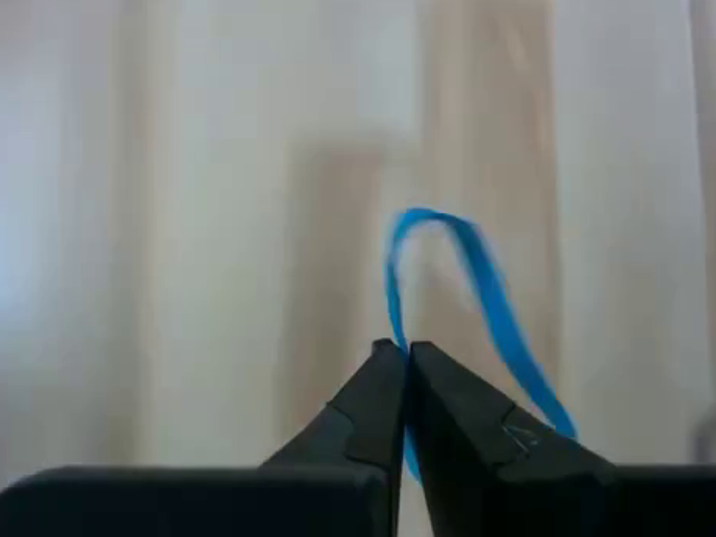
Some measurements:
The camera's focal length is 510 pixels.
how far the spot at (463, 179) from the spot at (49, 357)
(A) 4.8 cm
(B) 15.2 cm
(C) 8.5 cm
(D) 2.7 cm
(B) 15.2 cm

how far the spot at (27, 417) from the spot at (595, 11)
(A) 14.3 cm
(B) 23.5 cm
(B) 23.5 cm

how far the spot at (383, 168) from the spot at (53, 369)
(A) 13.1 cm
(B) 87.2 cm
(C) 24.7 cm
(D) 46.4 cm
(A) 13.1 cm

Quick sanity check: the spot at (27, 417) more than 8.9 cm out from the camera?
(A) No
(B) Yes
(B) Yes

